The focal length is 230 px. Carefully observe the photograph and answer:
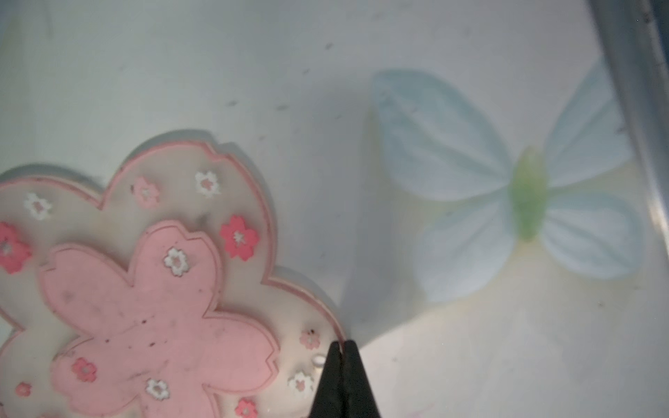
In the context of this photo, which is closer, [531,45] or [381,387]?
[531,45]

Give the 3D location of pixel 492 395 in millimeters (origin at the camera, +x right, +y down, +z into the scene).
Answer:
(65, 71, 101)

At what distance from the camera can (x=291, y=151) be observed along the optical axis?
86 mm

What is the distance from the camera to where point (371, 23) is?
77 millimetres

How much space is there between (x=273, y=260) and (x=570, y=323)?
121 millimetres

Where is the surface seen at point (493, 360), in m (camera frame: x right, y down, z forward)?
(0.064, 0.055, 0.098)

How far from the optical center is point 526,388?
0.100 m

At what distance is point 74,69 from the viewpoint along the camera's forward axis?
8.3cm

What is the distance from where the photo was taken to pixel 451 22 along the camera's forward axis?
0.251 feet

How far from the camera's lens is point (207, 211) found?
89 mm

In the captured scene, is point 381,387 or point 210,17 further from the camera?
point 381,387

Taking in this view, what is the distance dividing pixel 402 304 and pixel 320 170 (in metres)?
0.059

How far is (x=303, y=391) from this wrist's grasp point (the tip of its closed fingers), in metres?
0.024

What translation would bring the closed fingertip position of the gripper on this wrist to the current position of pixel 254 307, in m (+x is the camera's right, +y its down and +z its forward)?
(-0.033, -0.017, 0.000)

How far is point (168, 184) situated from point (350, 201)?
68 millimetres

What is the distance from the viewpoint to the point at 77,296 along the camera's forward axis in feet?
0.315

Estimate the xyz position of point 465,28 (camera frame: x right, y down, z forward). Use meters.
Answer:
(0.041, -0.058, 0.077)

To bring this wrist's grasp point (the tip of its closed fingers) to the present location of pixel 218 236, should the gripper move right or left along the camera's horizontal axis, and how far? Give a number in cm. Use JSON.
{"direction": "left", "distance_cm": 4.6}

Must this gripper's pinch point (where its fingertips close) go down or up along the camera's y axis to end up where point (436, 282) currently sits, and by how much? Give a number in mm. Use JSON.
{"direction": "up", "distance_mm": 27}

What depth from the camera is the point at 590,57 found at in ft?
0.253

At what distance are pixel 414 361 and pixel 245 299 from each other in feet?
0.241

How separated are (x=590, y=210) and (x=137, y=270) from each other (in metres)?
0.174

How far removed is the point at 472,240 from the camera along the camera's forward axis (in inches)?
3.52

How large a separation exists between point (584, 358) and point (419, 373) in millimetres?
68
